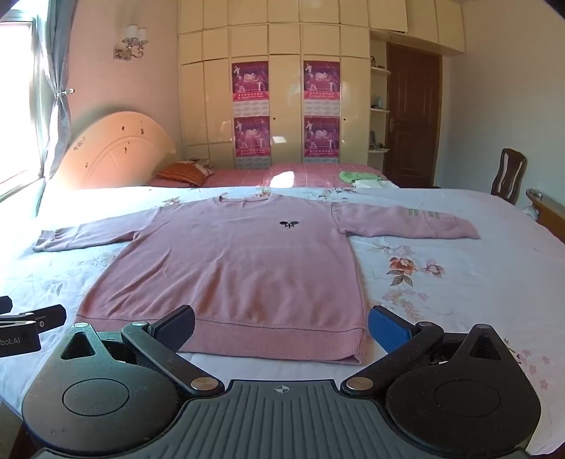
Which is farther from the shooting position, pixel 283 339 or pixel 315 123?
pixel 315 123

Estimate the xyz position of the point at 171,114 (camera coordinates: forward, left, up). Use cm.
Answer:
(231.7, 116.2, 135.0)

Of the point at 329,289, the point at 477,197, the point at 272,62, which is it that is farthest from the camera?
the point at 272,62

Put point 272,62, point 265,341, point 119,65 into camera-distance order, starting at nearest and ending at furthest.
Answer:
point 265,341, point 119,65, point 272,62

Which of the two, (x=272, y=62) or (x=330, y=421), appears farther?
(x=272, y=62)

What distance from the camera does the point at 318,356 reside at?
0.271 metres

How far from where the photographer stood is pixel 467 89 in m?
2.201

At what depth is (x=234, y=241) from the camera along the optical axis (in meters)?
0.515

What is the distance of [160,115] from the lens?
2100 millimetres

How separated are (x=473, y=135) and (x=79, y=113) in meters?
3.750

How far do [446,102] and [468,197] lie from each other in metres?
3.073

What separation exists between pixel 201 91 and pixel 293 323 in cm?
285.1

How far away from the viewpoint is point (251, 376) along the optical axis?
252 millimetres

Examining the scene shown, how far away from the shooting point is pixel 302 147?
2726 millimetres

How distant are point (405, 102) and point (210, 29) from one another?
8.253 feet

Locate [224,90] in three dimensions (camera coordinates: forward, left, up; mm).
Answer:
(2405, 624, 1640)

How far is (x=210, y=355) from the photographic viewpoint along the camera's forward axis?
10.88 inches

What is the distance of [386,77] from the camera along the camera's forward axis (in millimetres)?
2635

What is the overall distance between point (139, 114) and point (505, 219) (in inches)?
91.19

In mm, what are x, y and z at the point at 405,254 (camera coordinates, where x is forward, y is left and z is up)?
(454, -227, -18)

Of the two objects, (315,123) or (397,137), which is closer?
(315,123)

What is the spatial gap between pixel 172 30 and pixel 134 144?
153.0 centimetres

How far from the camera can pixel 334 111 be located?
253.1cm
